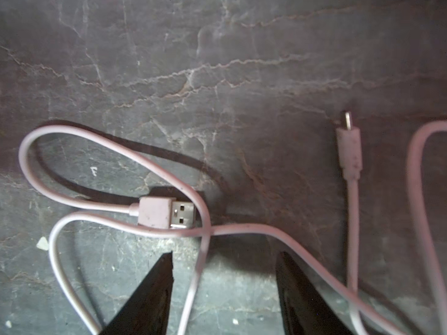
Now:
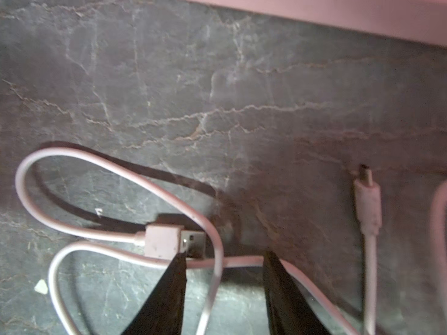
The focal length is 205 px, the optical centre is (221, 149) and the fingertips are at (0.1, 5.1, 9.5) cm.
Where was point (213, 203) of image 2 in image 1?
[201, 157]
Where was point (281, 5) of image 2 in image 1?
out of view
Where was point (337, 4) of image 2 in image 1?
out of view
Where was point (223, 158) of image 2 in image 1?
[211, 113]
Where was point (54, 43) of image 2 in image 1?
[48, 8]
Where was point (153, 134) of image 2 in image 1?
[143, 92]
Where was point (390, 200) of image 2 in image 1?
[372, 148]
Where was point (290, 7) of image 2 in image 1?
out of view
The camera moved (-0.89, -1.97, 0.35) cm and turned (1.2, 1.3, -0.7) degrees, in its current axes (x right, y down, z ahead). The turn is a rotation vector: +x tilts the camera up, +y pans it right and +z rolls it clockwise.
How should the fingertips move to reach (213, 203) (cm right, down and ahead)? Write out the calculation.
In image 1: (201, 157)
Lens distortion: small
Corrected for the turn = (201, 157) rotated by (-1.2, -1.3, 0.7) degrees = (196, 161)
Disparity in y = 161 - 203 = -42 px
Pixels from centre = 161 - 149 = 12 px
Depth = (focal length * move down - pixels from centre * move ahead) / disparity = (205 * (-1.97) - 12 * 0.35) / (-42) = (-403.85 - 4.2) / (-42) = -408.05 / (-42) = 9.7 cm
Right of the camera ~ -0.4 cm
Down from the camera ~ 2.4 cm
From the fingertips = (right, down, depth) - fingertips = (-0.4, 2.4, 9.7) - (0.1, 5.1, 9.5) = (-0.5, -2.7, 0.2) cm
Between the fingers? no
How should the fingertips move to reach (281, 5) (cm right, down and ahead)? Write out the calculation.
In image 1: out of view, so can't triangulate
Depth ~ 8.7 cm
Right of the camera ~ 2.6 cm
Down from the camera ~ -5.7 cm
From the fingertips = (right, down, depth) - fingertips = (2.6, -5.7, 8.7) - (0.1, 5.1, 9.5) = (2.5, -10.8, -0.8) cm
Between the fingers? no
